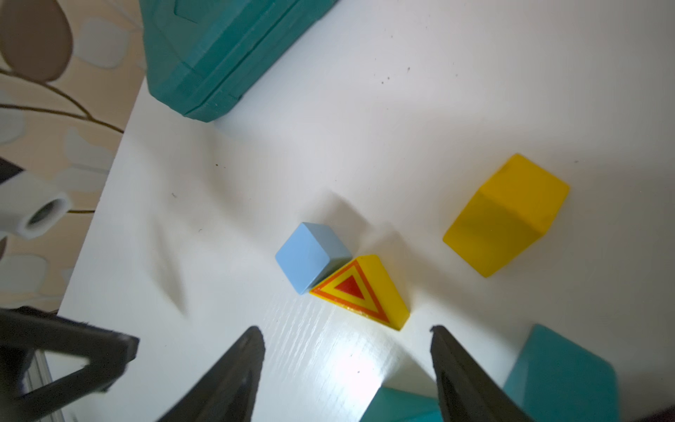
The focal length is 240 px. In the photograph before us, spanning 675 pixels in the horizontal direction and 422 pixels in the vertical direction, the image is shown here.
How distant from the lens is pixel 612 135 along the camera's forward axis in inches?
4.24

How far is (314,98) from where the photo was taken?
7.24 inches

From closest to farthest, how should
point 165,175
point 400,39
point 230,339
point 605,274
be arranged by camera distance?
1. point 605,274
2. point 400,39
3. point 230,339
4. point 165,175

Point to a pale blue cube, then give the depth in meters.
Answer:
(310, 255), 0.138 meters

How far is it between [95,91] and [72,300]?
0.274m

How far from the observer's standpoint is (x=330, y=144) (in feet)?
0.562

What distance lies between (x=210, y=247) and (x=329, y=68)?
175 mm

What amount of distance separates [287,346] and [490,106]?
19.1cm

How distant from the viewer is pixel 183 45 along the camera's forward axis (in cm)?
17.6

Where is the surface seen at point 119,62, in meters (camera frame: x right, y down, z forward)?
(-0.331, -0.198, 0.348)

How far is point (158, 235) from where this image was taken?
25.0 cm

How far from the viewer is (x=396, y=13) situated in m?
0.163

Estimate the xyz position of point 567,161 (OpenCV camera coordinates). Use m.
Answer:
(0.108, -0.020, 0.113)

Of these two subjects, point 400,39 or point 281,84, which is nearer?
point 400,39

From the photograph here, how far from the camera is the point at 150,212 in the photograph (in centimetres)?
26.3

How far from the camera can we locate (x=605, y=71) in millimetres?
112

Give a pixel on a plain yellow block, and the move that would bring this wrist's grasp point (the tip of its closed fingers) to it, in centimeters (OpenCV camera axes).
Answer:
[507, 215], offset (6.9, -4.7, 0.5)

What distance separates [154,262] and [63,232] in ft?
0.963

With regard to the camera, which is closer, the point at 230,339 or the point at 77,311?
the point at 230,339
